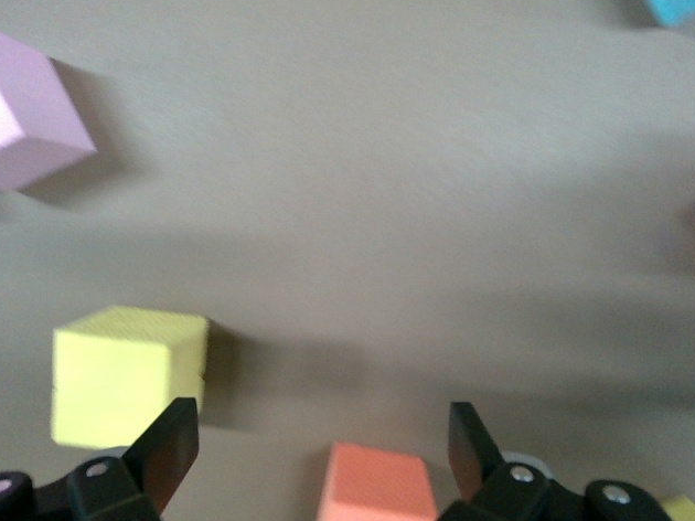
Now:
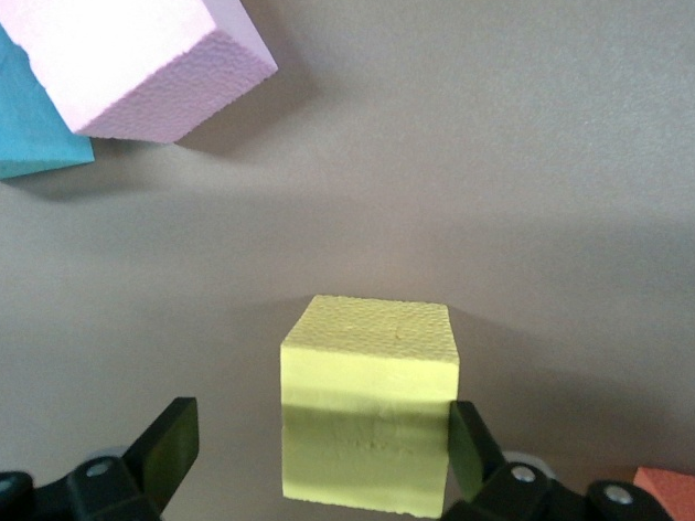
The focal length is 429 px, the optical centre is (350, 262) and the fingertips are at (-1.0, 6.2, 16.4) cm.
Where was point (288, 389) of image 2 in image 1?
[59, 362]
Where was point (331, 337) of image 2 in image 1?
[97, 328]
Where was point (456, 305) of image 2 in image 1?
[217, 320]
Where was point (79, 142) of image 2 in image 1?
out of view
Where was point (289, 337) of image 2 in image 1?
[66, 326]
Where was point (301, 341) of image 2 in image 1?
[73, 329]
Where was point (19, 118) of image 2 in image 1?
out of view
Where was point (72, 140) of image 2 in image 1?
out of view
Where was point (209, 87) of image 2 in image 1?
[36, 161]
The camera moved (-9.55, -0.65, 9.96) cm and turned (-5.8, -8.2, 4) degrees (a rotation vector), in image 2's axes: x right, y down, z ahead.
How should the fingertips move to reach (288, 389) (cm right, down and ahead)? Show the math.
In image 1: (59, 362)
Lens distortion: small
Corrected for the turn = (59, 362) rotated by (5.8, 8.2, -4) degrees = (151, 327)
Disparity in x = 151 - 288 = -137 px
Pixels from centre = 151 - 350 = -199 px
Depth = (focal length * move right - pixels from centre * move ahead) / disparity = (429 * (-9.55) - (-199) * 9.96) / (-137) = (-4096.95 - (-1982.04)) / (-137) = -2114.91 / (-137) = 15.4 cm
Right of the camera = (x - centre x) * depth / focal length = (288 - 350) * 15.4 / 429 = -2.2 cm
Down from the camera = (y - centre y) * depth / focal length = (389 - 262) * 15.4 / 429 = 4.6 cm
Offset = (right, down, depth) - fingertips = (-2.2, 4.6, 15.4) - (-1.0, 6.2, 16.4) = (-1.2, -1.6, -1.0) cm
Is that point where the fingertips would close? maybe
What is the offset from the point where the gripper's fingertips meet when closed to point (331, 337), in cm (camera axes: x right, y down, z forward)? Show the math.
In image 1: (97, 328)
Lens distortion: small
Corrected for the turn = (97, 328) rotated by (5.8, 8.2, -4) degrees = (179, 295)
Disparity in x = 179 - 331 = -152 px
Pixels from centre = 179 - 350 = -171 px
Depth = (focal length * move right - pixels from centre * move ahead) / disparity = (429 * (-9.55) - (-171) * 9.96) / (-152) = (-4096.95 - (-1703.16)) / (-152) = -2393.79 / (-152) = 15.7 cm
Right of the camera = (x - centre x) * depth / focal length = (331 - 350) * 15.7 / 429 = -0.7 cm
Down from the camera = (y - centre y) * depth / focal length = (337 - 262) * 15.7 / 429 = 2.7 cm
Offset = (right, down, depth) - fingertips = (-0.7, 2.7, 15.7) - (-1.0, 6.2, 16.4) = (0.3, -3.5, -0.7) cm
Is that point where the fingertips would close? no
